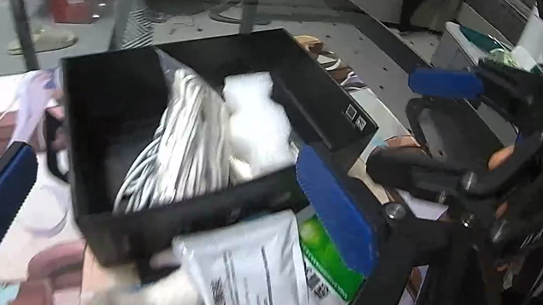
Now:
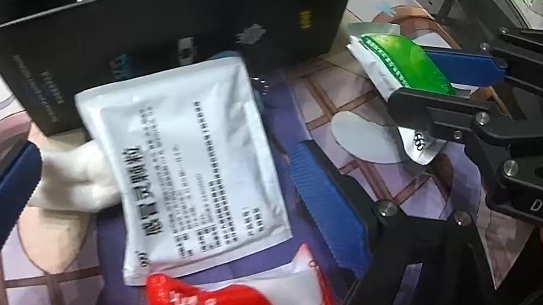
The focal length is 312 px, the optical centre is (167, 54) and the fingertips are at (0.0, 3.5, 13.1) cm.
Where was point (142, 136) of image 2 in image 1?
[223, 272]
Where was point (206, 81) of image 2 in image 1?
[269, 232]
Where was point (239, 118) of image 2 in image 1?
[288, 257]
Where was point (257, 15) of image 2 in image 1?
[292, 184]
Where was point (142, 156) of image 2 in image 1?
[222, 286]
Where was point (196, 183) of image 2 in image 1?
[255, 301]
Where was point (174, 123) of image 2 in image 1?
[245, 263]
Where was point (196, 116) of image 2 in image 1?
[262, 257]
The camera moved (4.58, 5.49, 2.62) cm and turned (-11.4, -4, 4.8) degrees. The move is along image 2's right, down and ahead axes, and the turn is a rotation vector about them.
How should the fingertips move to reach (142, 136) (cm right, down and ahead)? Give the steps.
In image 1: (223, 272)
Lens distortion: too large to triangulate
Depth ≈ 11.5 cm
Right of the camera = (x − centre x) × depth / focal length = (142 − 167) × 11.5 / 312 = -0.9 cm
Down from the camera = (y − centre y) × depth / focal length = (136 − 54) × 11.5 / 312 = 3.0 cm
Offset = (right, down, depth) − fingertips = (-0.9, 3.0, 11.5) − (0.0, 3.5, 13.1) = (-0.9, -0.5, -1.6) cm
Would closing now pinch that exact spot? yes
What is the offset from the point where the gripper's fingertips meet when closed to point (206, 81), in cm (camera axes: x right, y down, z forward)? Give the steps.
In image 1: (269, 232)
Lens distortion: too large to triangulate
Depth ≈ 12.5 cm
Right of the camera = (x − centre x) × depth / focal length = (206 − 167) × 12.5 / 312 = 1.6 cm
Down from the camera = (y − centre y) × depth / focal length = (81 − 54) × 12.5 / 312 = 1.1 cm
Offset = (right, down, depth) − fingertips = (1.6, 1.1, 12.5) − (0.0, 3.5, 13.1) = (1.6, -2.4, -0.6) cm
Would closing now pinch that exact spot? no
